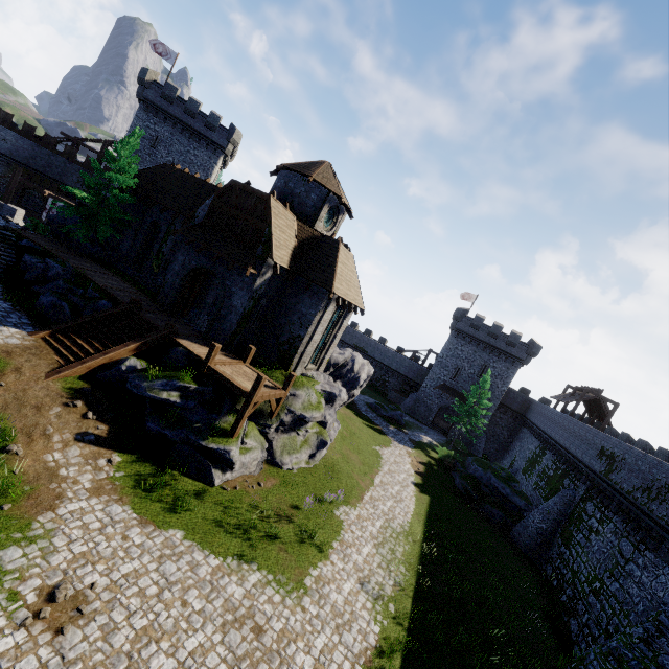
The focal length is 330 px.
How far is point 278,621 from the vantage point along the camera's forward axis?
1033 centimetres

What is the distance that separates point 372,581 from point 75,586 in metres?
10.6

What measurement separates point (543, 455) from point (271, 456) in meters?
29.4

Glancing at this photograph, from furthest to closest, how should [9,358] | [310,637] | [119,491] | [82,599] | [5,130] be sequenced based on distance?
1. [5,130]
2. [9,358]
3. [119,491]
4. [310,637]
5. [82,599]

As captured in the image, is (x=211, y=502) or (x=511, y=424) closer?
(x=211, y=502)

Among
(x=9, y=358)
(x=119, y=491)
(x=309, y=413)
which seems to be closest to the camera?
(x=119, y=491)

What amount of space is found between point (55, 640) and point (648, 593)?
69.8ft

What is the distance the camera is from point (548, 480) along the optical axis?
2941 cm

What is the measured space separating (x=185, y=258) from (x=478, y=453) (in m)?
43.2

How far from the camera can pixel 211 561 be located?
11102mm

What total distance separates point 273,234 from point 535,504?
3112 centimetres

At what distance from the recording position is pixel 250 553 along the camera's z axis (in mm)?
12164

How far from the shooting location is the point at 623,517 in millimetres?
17906

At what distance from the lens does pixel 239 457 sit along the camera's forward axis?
51.5 feet

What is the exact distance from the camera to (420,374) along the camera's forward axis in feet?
172

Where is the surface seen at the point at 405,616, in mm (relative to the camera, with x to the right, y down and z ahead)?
(2747, 10968, 13023)

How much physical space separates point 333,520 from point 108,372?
12453mm

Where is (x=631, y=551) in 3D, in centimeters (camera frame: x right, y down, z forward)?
(1459, 1064, 1641)

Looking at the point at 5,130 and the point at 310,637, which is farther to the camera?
the point at 5,130

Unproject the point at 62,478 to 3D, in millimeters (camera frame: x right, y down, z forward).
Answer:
(-9114, 4810, 11195)

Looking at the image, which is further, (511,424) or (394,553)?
(511,424)

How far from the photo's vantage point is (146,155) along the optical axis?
39.7m

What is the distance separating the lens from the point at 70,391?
527 inches
